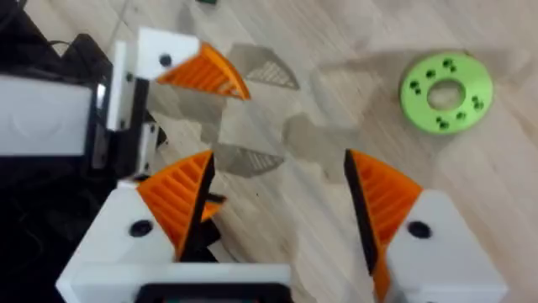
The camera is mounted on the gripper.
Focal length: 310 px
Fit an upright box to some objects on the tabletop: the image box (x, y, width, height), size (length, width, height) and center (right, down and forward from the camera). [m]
- green ring: [400, 53, 93, 81], [0.088, 0.086, 0.021], [0.195, -0.065, 0.340] m

